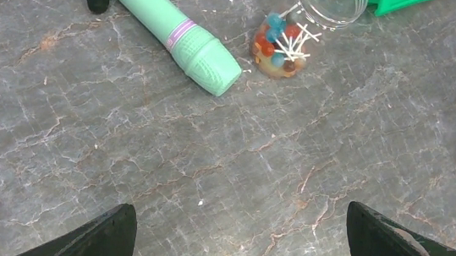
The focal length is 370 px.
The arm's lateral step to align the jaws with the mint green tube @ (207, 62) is 3.0 cm left.
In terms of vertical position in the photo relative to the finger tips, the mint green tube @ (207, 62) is further up.
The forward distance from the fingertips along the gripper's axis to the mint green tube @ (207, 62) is 20.3 cm.
